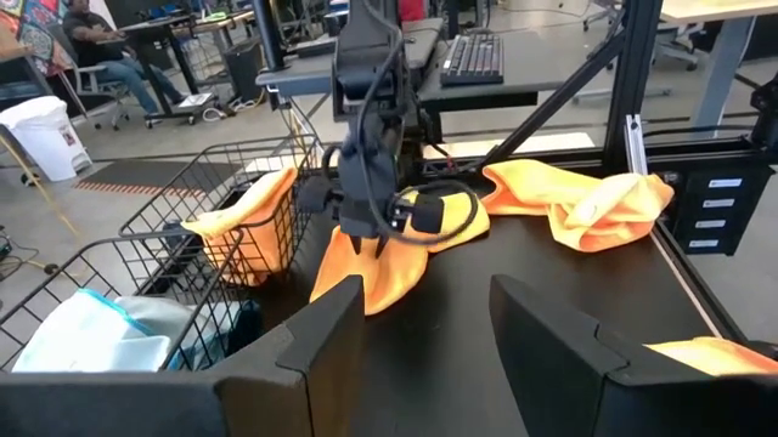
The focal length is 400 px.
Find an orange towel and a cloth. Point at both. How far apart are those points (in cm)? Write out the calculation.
Orange towel: pixel (258, 261), depth ≈ 53.3 cm
Cloth: pixel (603, 211), depth ≈ 51.1 cm
Offset in the image plane ≈ 46.2 cm
Depth offset = 53.3 − 51.1 = 2.2 cm
Distance = √(offset in the image plane² + depth offset²) = √(46.2² + 2.2²) = 46.3 cm
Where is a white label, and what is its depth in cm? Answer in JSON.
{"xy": [722, 202], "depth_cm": 67.8}
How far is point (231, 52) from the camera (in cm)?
414.5
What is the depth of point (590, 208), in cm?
52.2
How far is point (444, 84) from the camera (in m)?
1.014
